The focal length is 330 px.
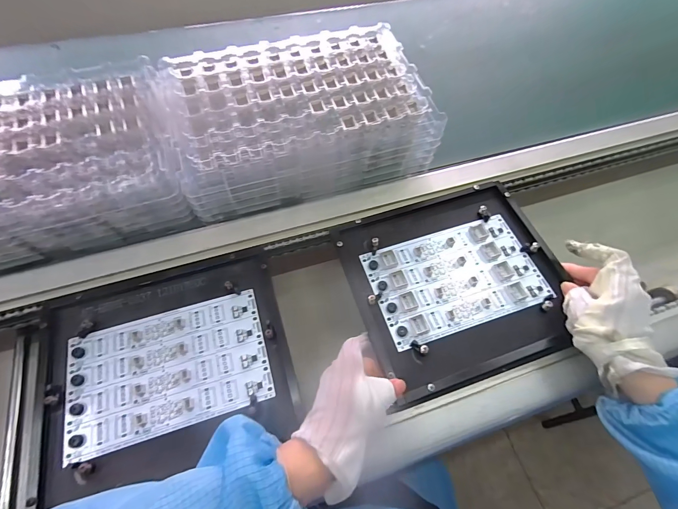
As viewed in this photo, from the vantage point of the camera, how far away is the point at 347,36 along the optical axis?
48.2 centimetres

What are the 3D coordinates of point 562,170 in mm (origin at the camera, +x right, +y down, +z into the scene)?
(357, -134, 526)

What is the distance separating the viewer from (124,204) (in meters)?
0.39

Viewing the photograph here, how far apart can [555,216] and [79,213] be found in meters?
0.78

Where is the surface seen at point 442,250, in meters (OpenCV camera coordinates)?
(0.136, -0.006, 0.432)

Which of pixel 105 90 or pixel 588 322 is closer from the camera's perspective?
pixel 588 322

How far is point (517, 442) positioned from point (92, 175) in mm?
1215

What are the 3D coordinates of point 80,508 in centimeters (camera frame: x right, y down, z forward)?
(-19.2, 18.8, 24.4)

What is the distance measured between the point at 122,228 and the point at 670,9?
4.470 feet

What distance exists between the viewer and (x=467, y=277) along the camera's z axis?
413 millimetres

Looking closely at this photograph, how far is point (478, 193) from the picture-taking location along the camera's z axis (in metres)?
0.47

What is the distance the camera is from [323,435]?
0.855 ft

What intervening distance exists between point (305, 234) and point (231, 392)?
0.704 feet

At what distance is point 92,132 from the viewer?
390 mm

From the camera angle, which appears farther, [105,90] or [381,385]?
[105,90]

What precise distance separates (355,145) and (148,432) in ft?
1.29

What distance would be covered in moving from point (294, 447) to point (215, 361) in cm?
15.5

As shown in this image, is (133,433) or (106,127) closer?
(133,433)

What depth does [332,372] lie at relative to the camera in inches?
12.41

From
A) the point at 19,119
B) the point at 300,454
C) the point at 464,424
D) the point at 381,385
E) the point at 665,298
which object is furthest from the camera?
the point at 665,298

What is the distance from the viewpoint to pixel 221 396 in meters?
0.35

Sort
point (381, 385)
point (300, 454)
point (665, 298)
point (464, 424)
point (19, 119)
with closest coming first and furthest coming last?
point (300, 454) → point (381, 385) → point (464, 424) → point (19, 119) → point (665, 298)

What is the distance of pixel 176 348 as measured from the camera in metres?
0.37
